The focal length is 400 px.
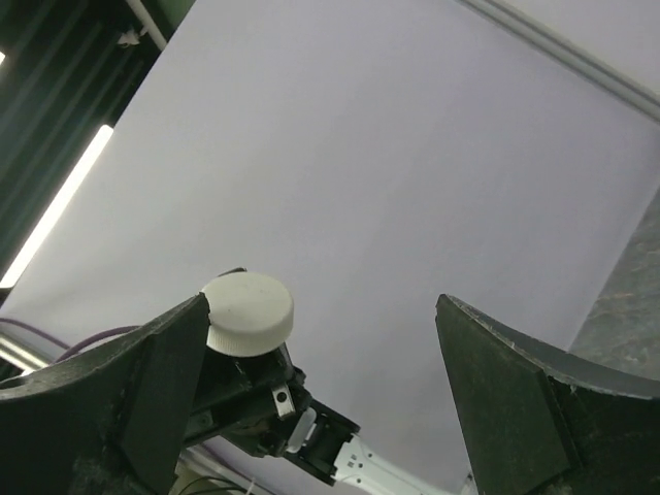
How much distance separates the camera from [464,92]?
0.790 meters

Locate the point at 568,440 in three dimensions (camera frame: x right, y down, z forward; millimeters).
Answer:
(41, 33, 68)

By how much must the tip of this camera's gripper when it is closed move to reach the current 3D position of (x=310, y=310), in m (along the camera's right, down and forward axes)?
(-0.031, 0.098, 0.622)

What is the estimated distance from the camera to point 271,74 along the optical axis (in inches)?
30.87

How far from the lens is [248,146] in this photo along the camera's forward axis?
77.9cm

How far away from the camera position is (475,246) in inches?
30.74

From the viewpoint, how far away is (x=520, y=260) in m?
0.781

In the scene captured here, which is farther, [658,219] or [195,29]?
[195,29]

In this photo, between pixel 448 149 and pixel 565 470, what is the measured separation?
77.7cm

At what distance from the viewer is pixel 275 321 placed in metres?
0.157

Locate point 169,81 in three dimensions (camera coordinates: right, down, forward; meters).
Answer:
(-0.309, -0.325, 0.780)

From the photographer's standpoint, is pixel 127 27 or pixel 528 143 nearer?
pixel 528 143

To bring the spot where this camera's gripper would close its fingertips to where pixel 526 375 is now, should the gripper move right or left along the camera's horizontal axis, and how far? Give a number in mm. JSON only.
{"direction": "right", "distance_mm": 43}

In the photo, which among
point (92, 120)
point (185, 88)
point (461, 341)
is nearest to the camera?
point (461, 341)

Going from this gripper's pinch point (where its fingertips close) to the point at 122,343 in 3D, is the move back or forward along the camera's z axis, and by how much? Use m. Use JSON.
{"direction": "back", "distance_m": 0.051}

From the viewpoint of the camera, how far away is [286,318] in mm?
159

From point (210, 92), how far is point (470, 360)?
2.603ft

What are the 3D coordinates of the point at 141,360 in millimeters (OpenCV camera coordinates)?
(-44, 26, 95)

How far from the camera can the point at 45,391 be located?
67mm

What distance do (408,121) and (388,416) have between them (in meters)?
0.571

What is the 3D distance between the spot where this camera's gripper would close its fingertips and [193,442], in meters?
0.151

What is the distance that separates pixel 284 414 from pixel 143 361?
0.518 ft

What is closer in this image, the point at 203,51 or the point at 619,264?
the point at 619,264

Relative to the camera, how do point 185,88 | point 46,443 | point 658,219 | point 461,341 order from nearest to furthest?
point 46,443 < point 461,341 < point 658,219 < point 185,88

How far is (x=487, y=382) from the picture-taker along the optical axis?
0.103m

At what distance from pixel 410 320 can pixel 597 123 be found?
540 millimetres

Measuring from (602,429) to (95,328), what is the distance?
0.863 metres
